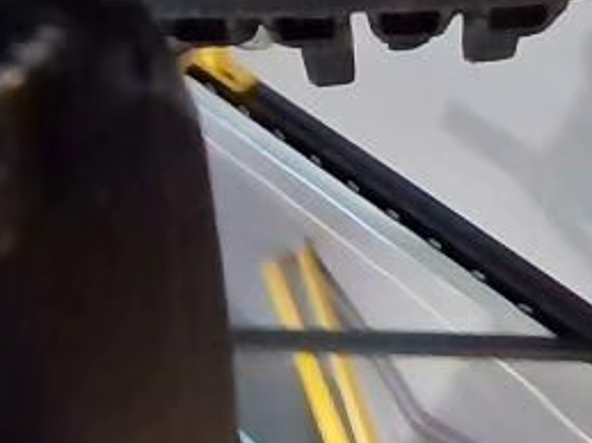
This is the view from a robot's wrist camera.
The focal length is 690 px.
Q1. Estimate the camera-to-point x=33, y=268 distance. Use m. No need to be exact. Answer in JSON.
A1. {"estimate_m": 0.05}

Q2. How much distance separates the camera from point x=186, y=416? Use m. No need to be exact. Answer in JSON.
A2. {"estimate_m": 0.06}

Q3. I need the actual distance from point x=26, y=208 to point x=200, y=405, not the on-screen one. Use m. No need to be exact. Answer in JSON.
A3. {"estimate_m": 0.03}

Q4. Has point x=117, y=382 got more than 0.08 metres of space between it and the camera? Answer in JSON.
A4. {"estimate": false}

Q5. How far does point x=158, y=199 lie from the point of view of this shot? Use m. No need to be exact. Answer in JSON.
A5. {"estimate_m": 0.06}

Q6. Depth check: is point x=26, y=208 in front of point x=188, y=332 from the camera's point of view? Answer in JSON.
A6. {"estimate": true}

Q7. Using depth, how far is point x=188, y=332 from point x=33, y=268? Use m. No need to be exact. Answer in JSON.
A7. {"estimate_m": 0.02}

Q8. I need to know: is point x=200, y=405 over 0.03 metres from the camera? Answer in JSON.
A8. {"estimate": true}

